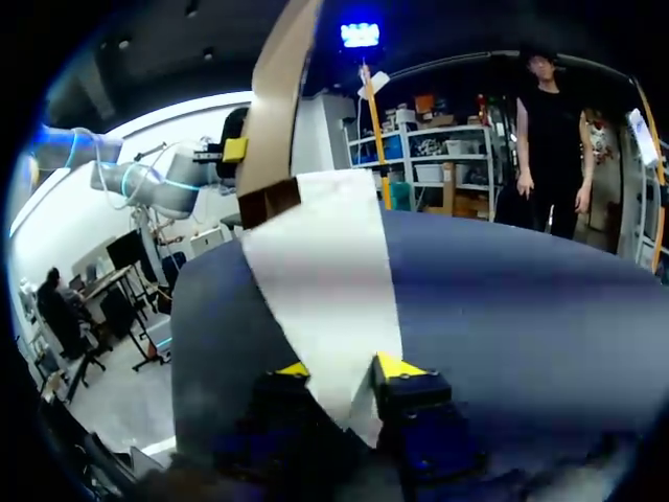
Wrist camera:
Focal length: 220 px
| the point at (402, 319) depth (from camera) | 21.0 centimetres |
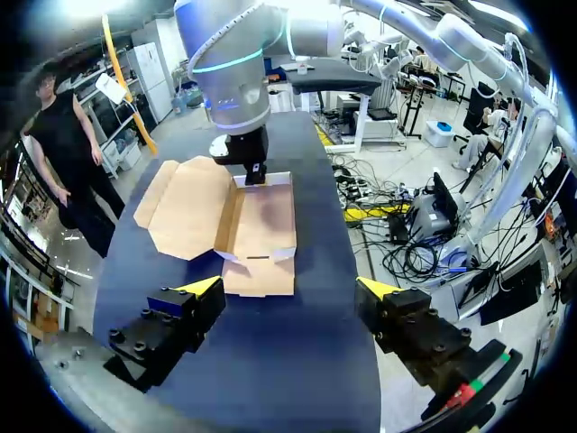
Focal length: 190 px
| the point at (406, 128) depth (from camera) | 192.3 centimetres |
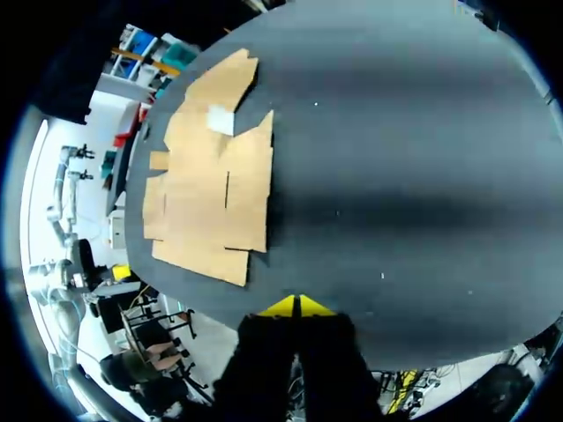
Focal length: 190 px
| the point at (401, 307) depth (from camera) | 11.1 centimetres |
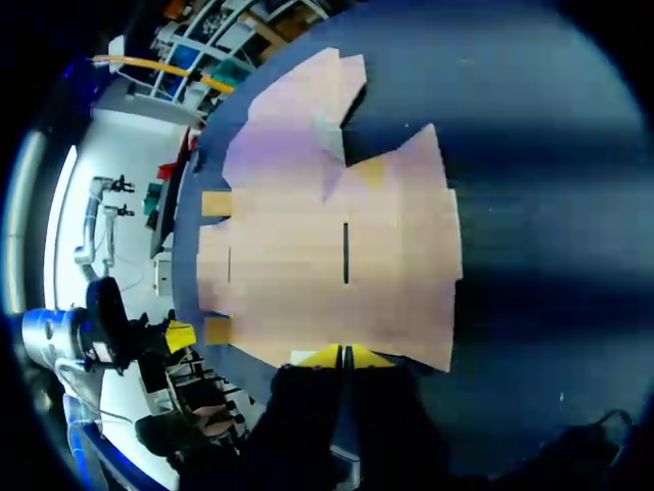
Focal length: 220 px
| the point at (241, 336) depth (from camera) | 23.8 centimetres |
